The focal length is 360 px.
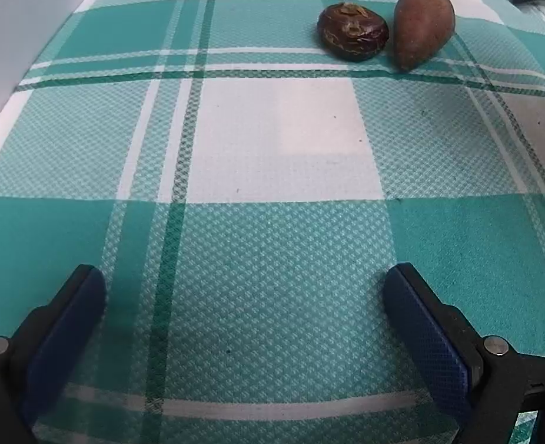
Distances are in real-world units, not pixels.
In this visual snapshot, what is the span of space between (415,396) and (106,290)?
106 mm

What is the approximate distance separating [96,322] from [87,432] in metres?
0.037

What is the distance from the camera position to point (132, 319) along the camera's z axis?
0.359 feet

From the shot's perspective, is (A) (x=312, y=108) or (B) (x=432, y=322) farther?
(A) (x=312, y=108)

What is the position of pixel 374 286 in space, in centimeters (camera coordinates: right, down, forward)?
(3.4, 2.2, 11.9)

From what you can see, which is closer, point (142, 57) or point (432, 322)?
point (432, 322)

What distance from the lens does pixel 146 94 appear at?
166 mm

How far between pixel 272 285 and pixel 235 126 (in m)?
0.075

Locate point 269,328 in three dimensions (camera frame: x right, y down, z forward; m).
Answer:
(-0.001, 0.033, 0.111)

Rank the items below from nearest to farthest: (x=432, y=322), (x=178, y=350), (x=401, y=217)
(x=432, y=322) → (x=178, y=350) → (x=401, y=217)

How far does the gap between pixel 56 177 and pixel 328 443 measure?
5.73 inches

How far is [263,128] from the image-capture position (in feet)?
0.510

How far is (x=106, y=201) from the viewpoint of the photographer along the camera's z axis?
0.132m

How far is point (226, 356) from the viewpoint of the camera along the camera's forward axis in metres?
0.106

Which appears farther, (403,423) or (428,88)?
(428,88)

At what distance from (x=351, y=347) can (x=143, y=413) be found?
0.217 ft

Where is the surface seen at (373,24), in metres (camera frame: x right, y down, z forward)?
(0.058, -0.106, 0.174)

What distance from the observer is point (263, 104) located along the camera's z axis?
0.164m

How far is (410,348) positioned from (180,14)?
23.2 centimetres

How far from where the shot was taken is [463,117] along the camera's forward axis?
165 millimetres

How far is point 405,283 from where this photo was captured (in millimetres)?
101

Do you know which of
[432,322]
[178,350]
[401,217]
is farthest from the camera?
[401,217]

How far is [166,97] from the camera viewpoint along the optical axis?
0.164m
